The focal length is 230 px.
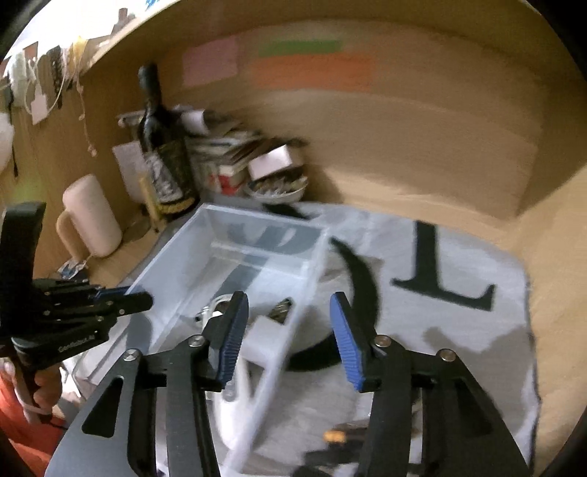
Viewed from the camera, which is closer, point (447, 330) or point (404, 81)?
point (447, 330)

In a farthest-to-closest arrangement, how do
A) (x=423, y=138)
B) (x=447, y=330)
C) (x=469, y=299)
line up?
(x=423, y=138)
(x=469, y=299)
(x=447, y=330)

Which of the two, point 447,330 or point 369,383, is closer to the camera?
point 369,383

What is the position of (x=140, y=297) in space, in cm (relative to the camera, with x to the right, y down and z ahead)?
(-13.5, 5.0, 17.3)

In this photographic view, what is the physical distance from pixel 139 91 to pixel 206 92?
16.4 cm

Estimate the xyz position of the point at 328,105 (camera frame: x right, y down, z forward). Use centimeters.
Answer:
(6.7, -22.5, 31.6)

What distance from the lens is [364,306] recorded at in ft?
0.79

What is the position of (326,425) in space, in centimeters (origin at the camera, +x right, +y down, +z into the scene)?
(3.4, 15.9, 14.8)

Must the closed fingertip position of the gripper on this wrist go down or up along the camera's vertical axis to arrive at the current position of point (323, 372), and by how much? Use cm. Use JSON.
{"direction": "down", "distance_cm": 8.6}

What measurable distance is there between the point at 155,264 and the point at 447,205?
448 mm

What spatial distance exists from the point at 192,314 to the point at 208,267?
2.86 inches

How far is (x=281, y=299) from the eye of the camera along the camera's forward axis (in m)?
0.26

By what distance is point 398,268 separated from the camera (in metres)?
0.28

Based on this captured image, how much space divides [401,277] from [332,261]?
0.314 ft

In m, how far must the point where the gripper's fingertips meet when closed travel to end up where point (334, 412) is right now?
0.12

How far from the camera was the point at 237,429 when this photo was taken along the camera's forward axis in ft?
0.44

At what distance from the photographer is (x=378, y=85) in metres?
0.26

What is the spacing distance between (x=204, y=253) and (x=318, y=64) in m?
0.34

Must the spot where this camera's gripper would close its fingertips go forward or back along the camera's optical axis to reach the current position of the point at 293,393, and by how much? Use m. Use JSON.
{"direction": "forward", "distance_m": 0.045}

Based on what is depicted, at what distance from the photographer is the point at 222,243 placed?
30.2cm

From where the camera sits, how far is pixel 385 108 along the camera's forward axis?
0.28 meters

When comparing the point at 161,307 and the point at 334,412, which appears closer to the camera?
the point at 334,412

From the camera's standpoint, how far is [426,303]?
23.1 cm

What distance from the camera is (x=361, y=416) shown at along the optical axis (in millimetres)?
151

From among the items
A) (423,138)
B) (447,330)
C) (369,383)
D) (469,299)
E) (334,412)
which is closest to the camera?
(369,383)

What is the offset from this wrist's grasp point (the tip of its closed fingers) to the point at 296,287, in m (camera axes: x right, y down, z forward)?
(0.010, 0.016, 0.136)

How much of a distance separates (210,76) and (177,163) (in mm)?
222
